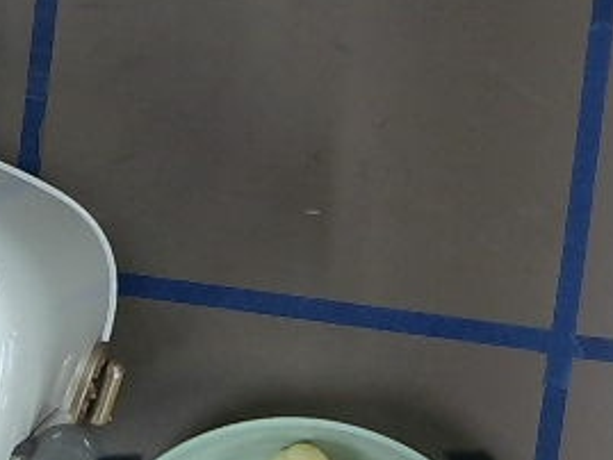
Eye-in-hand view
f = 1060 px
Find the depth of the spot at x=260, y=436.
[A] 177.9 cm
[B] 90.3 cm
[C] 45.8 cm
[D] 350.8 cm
C
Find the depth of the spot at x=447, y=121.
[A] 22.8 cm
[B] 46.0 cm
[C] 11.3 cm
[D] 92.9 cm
B
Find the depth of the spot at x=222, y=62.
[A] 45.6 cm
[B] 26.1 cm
A
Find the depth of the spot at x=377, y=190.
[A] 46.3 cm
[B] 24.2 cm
A
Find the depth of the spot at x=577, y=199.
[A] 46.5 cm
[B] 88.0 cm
A
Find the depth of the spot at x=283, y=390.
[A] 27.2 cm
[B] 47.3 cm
B
